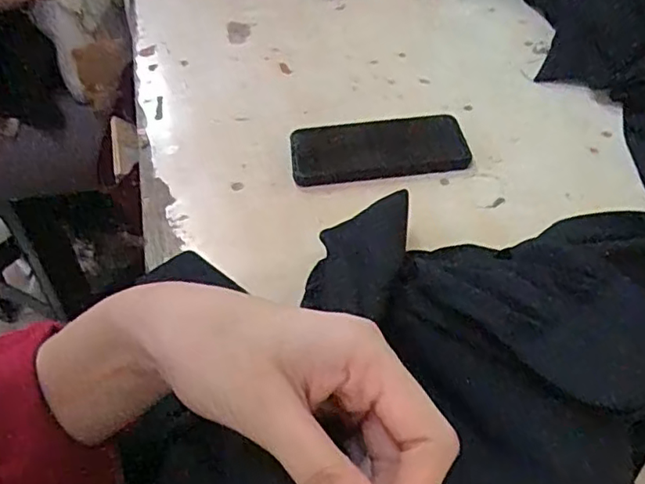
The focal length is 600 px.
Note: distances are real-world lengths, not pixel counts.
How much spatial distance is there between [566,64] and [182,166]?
1.381ft

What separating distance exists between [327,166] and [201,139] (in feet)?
0.48

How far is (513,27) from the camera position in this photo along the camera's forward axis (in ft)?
2.39

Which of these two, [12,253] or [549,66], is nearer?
[549,66]

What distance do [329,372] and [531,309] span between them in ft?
0.51

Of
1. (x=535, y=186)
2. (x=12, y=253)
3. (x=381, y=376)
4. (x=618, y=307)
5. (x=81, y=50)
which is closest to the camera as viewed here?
(x=381, y=376)

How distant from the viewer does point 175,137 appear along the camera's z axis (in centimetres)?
62.9

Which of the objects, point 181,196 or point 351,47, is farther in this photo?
point 351,47

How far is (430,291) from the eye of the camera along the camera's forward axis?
0.33 meters

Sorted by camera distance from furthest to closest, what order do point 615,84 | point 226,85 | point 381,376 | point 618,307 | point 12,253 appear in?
1. point 12,253
2. point 226,85
3. point 615,84
4. point 618,307
5. point 381,376

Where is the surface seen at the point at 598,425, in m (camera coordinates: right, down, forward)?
(0.128, 0.085, 0.276)

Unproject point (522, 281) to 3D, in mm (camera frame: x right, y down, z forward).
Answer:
(110, 22, 329)

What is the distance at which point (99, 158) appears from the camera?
0.93 meters

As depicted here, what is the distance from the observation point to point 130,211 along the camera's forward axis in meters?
1.04

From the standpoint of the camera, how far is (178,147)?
616 millimetres

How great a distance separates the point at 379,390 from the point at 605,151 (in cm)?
45.8

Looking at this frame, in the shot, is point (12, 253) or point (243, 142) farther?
point (12, 253)

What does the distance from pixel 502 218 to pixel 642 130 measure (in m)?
0.18

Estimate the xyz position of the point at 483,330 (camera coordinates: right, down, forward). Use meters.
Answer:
(0.080, 0.044, 0.296)

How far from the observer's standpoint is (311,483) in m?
0.18

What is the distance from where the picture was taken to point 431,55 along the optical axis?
713 mm

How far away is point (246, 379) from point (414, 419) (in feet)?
0.19

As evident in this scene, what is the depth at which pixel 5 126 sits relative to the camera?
91.0 cm
